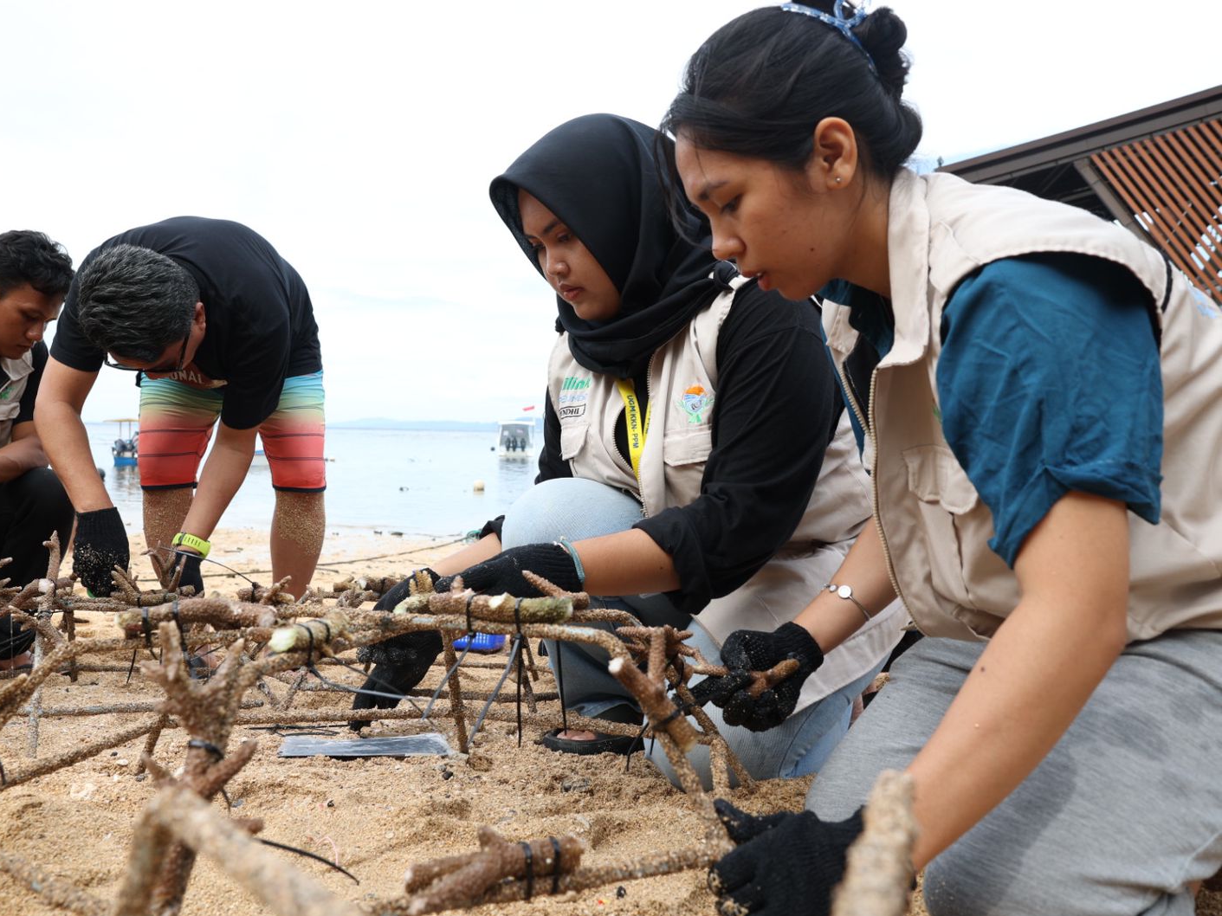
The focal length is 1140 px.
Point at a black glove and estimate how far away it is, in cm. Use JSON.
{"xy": [397, 655], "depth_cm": 132.2}
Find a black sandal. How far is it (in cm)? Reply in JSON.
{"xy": [591, 745], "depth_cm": 137.5}
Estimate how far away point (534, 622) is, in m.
0.965
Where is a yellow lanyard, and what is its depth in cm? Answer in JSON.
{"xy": [635, 422], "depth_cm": 141.4}
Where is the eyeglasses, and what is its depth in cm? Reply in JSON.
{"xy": [154, 370], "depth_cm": 177.6}
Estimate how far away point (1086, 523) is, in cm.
76.9
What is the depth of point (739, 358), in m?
1.275
